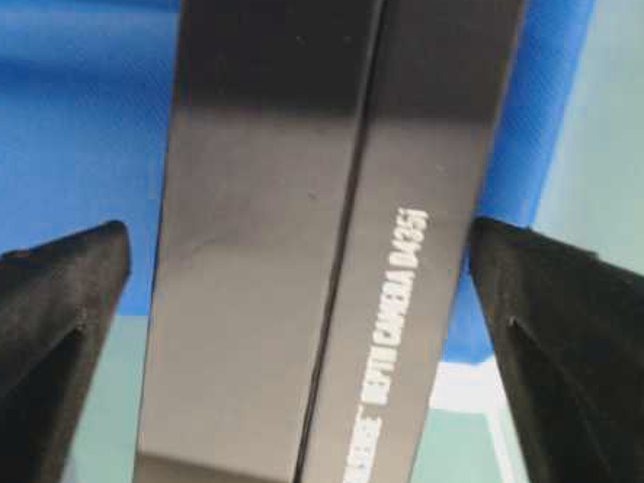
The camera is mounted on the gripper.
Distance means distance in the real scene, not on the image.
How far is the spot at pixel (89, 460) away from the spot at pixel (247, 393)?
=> The estimated distance from the spot at pixel (247, 393) to the spot at pixel (89, 460) is 0.182 m.
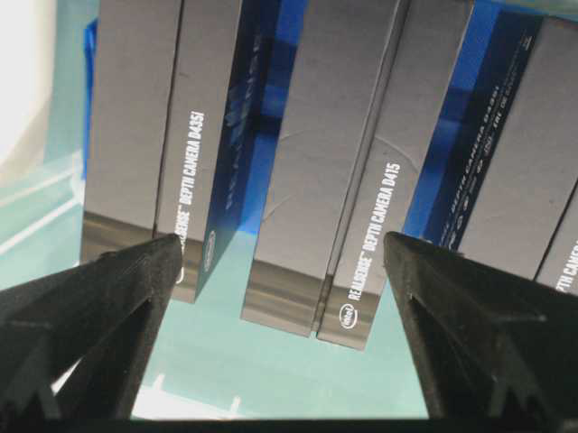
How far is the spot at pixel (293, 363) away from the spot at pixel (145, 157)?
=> The estimated distance from the spot at pixel (145, 157) to the spot at pixel (293, 363) is 0.214 m.
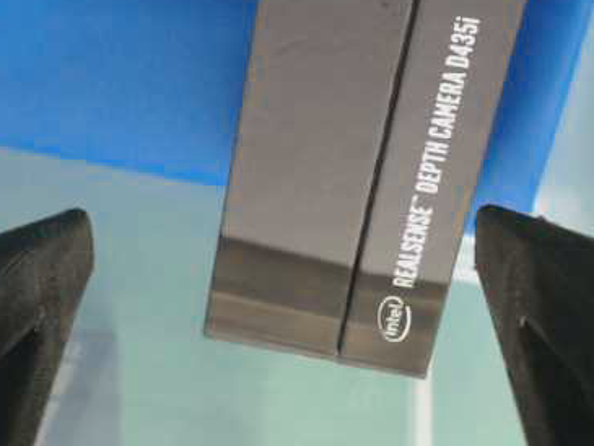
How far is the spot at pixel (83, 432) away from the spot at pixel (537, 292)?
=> The estimated distance from the spot at pixel (537, 292) to the spot at pixel (83, 432) is 0.298 m.
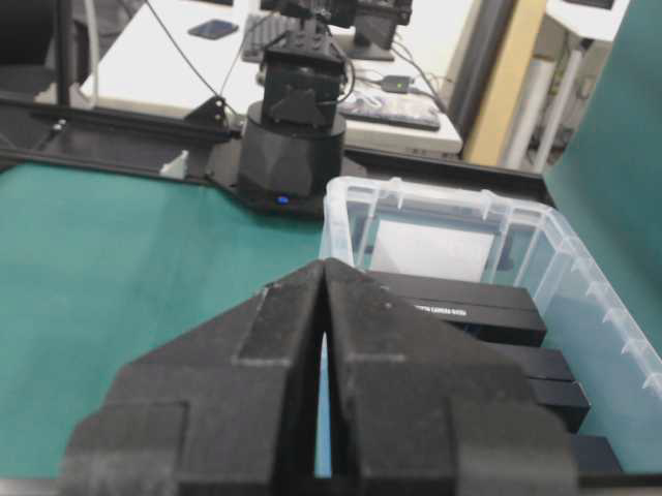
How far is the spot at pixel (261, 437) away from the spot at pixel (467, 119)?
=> The estimated distance from the spot at pixel (467, 119) to the spot at pixel (261, 437) is 1.855 m.
